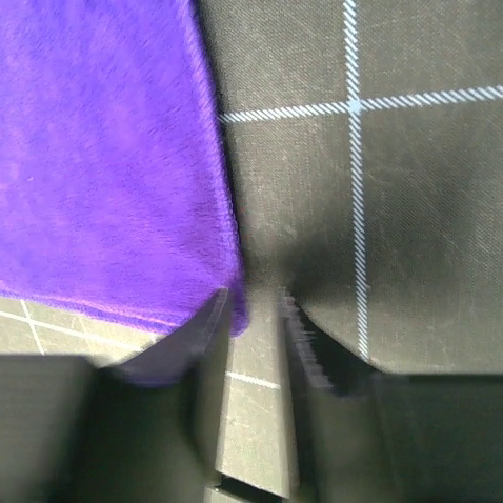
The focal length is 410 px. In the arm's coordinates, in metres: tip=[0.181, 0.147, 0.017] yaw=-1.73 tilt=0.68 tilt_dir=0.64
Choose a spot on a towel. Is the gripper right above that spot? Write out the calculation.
Towel: pixel (76, 193)
Going straight down, the gripper lands at: (261, 291)
Gap right in the image ≈ -0.086 m
Gap up in the image ≈ 0.027 m
Image right, in the arm's axes = (cos(yaw), sin(yaw)) = (cos(-1.73), sin(-1.73)) = (-0.159, -0.987)
Image up, in the arm's axes = (-sin(yaw), cos(yaw)) = (0.987, -0.159)
Move = gap right · image right + gap up · image up = -0.086 · (-0.159, -0.987) + 0.027 · (0.987, -0.159) = (0.040, 0.081) m
Target = tip + move = (0.181, 0.147) + (0.040, 0.081) = (0.221, 0.228) m
Length of the move = √(0.040² + 0.081²) = 0.090 m
Lined up (within 0.02 m)? 0.090 ≥ 0.02, so no
